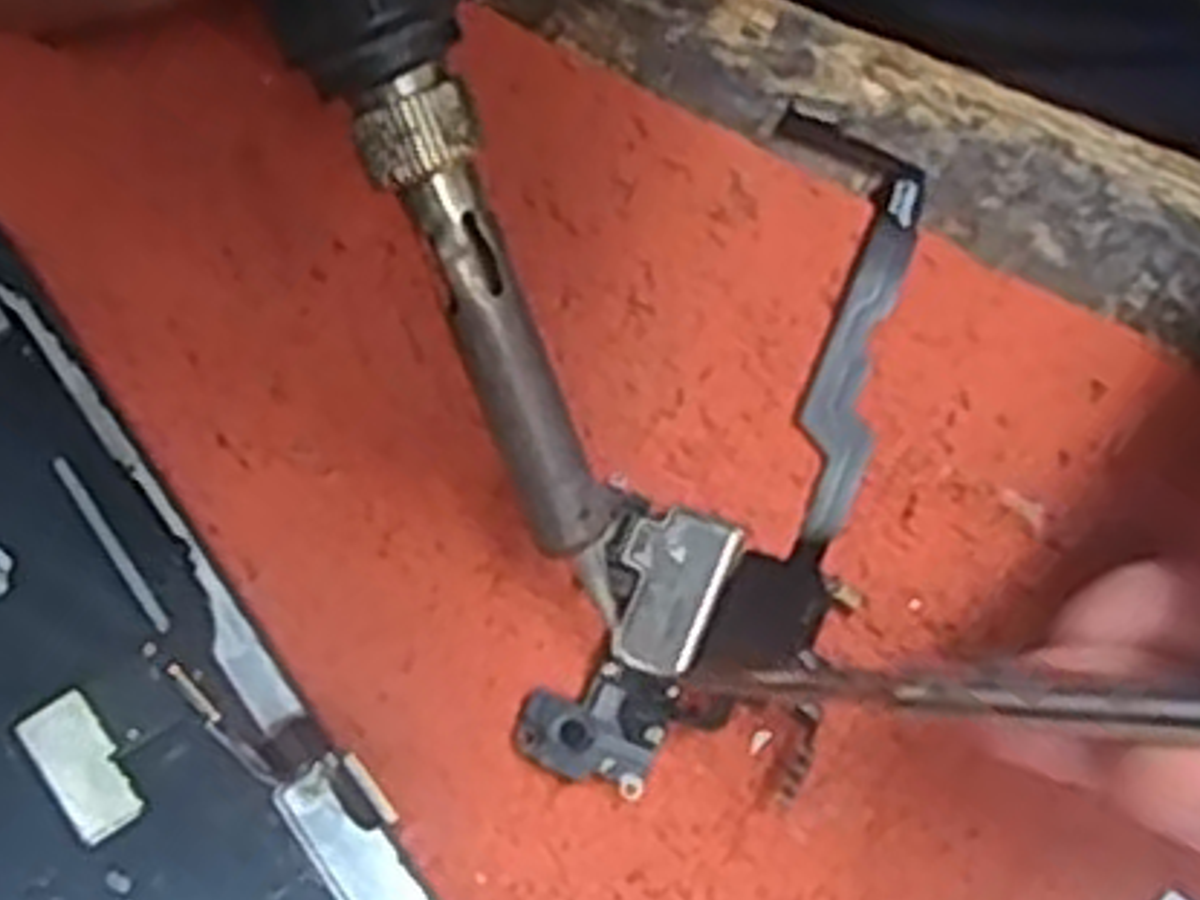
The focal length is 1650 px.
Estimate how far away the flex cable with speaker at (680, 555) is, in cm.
19.6
